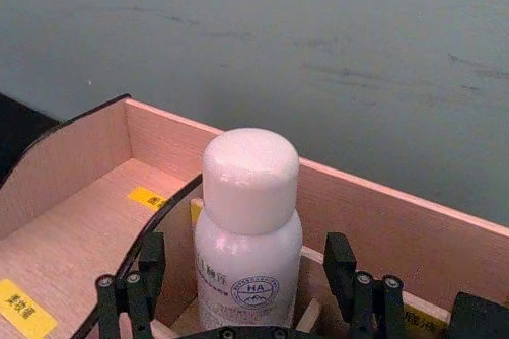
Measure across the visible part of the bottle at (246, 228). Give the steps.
Real size: about 4.1 cm
Opposite edges: (195, 230), (301, 226)
Apparent size = sqrt((301 - 195)^2 + (230 - 226)^2) = 106 px
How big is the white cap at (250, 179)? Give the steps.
Real size: about 3.9 cm
Opposite edges: (250, 128), (250, 233)
Apparent size = 233 - 128 = 105 px
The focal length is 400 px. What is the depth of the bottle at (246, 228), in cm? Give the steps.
Distance from the camera = focal length * real size / apparent size = 400 * 4.1 / 106 = 15.5 cm
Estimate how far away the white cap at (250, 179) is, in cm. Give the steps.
Distance from the camera = focal length * real size / apparent size = 400 * 3.9 / 105 = 14.9 cm
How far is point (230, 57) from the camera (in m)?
0.341
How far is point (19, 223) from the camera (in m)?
0.259
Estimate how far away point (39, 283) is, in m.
0.223
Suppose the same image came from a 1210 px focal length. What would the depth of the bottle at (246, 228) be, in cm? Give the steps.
Distance from the camera = focal length * real size / apparent size = 1210 * 4.1 / 106 = 46.8 cm
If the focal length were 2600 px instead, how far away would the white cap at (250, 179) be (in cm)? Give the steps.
Distance from the camera = focal length * real size / apparent size = 2600 * 3.9 / 105 = 96.6 cm
